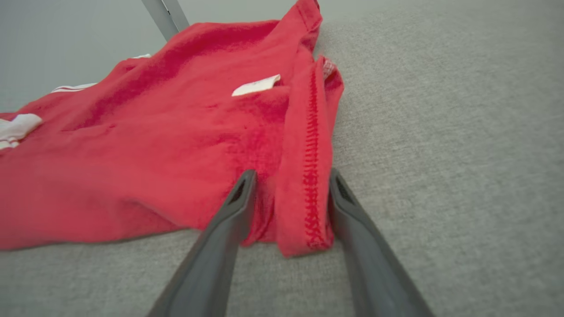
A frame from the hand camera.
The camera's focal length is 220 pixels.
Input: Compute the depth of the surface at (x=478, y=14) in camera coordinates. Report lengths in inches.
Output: 7.1 inches
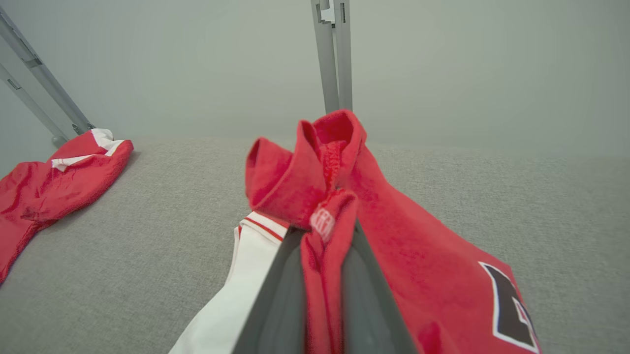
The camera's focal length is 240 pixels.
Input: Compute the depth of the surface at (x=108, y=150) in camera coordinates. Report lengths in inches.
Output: 16.0 inches
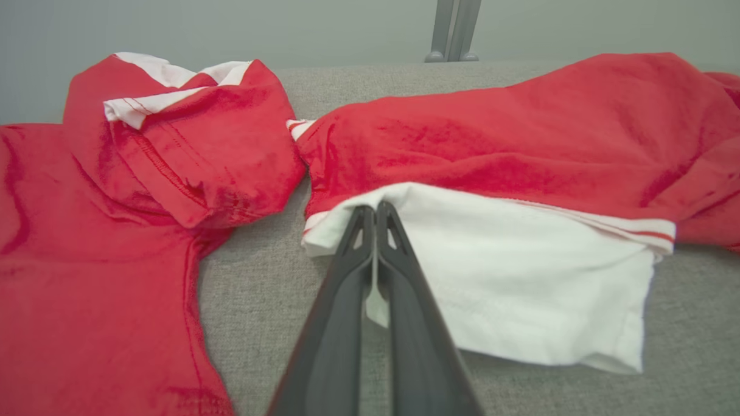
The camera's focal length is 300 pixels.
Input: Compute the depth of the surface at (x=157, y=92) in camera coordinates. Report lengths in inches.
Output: 9.1 inches
